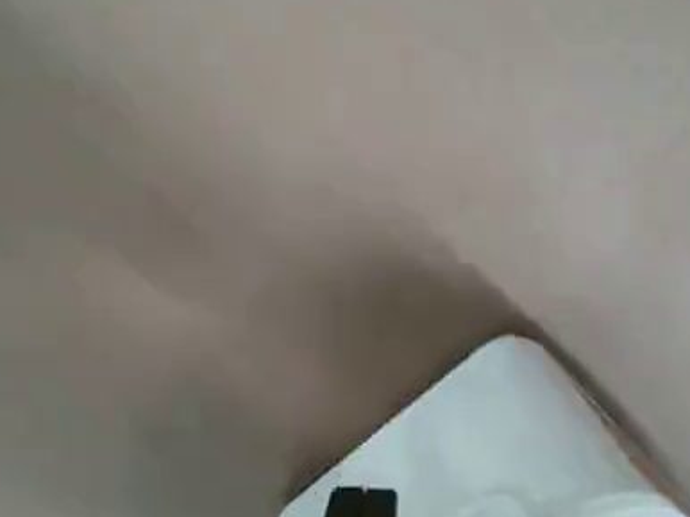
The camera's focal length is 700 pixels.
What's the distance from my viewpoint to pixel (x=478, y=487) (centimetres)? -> It's about 19.1 cm away.
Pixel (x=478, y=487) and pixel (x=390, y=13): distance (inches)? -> Looks like 5.6 in.
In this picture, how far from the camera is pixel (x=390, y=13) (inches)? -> About 8.5 in.
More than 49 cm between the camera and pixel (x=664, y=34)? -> no
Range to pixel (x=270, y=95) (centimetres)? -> I'd say 22.2 cm.
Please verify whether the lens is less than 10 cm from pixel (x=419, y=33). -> no
